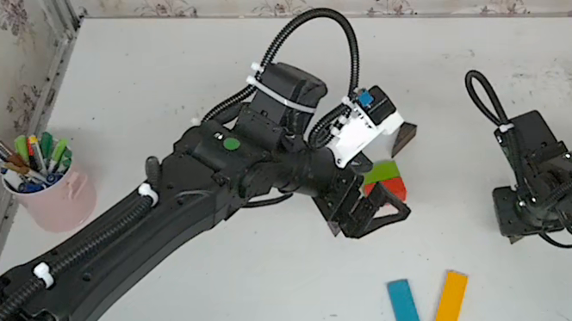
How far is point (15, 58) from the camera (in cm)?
108.9
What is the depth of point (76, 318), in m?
0.444
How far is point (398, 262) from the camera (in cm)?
91.8
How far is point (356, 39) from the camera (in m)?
0.681
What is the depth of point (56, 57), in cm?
121.3
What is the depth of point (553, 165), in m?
0.686
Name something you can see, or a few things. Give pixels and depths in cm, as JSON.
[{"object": "teal long block", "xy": [400, 294], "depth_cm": 87.2}, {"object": "yellow long block", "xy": [452, 292], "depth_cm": 88.6}, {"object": "colourful pens bundle", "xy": [35, 161], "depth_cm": 90.1}]
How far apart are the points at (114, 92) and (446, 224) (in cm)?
61.4
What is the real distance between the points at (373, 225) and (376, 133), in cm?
10.1
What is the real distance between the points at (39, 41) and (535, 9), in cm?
95.6
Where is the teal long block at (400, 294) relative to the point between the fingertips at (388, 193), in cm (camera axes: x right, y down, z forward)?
2.2, 16.1, 11.0
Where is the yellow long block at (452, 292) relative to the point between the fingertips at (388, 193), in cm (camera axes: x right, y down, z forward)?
9.7, 16.2, 12.4
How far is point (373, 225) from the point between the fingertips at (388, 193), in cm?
7.8
